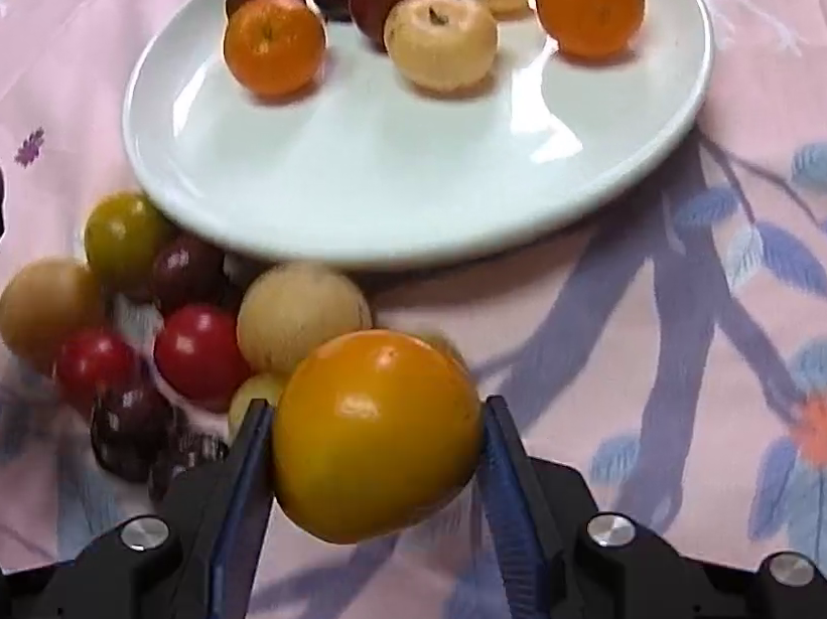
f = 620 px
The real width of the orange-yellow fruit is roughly 0.04 metres.
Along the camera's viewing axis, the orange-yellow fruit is 0.10 metres out.
